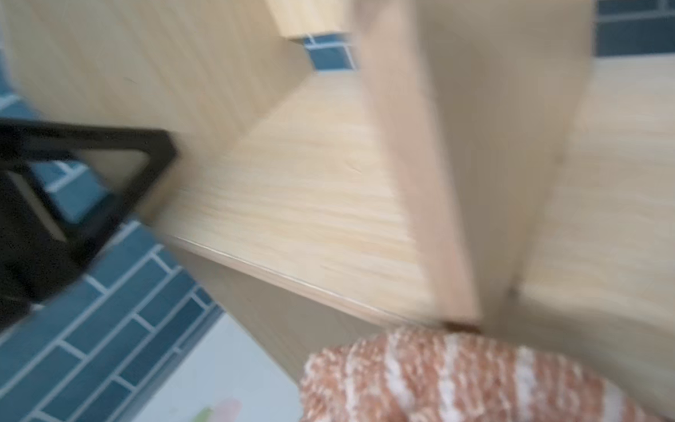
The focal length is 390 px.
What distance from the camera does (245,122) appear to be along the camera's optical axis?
0.242 m

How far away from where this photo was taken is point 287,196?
181mm

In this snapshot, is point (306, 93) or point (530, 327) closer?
point (530, 327)

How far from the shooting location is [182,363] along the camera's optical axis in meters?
0.527

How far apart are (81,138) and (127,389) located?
1.605 feet

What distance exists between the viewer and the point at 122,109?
7.70 inches

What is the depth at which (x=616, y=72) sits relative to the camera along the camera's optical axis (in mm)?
150

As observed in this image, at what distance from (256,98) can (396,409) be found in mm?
208

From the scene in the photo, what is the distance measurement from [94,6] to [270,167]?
0.312 feet

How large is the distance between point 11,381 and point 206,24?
18.10 inches

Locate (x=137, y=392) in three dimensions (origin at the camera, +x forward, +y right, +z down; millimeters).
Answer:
(571, -263, 228)

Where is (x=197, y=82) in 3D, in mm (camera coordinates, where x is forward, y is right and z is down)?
(218, -71, -64)

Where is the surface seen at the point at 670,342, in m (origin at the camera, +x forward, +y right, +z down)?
(0.080, 0.079, 0.029)

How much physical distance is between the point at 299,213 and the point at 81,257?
0.285 ft

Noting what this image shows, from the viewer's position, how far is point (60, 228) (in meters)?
0.170

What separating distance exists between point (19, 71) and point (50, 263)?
0.071m

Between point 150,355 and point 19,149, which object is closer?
point 19,149

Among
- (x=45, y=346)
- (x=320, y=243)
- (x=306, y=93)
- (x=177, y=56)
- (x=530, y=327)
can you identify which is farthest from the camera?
(x=45, y=346)

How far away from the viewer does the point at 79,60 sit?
0.596 feet

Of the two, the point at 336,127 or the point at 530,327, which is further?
the point at 336,127

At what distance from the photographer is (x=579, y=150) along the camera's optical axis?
130 mm

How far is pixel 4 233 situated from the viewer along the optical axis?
14.9 cm

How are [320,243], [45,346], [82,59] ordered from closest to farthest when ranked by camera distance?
[320,243]
[82,59]
[45,346]
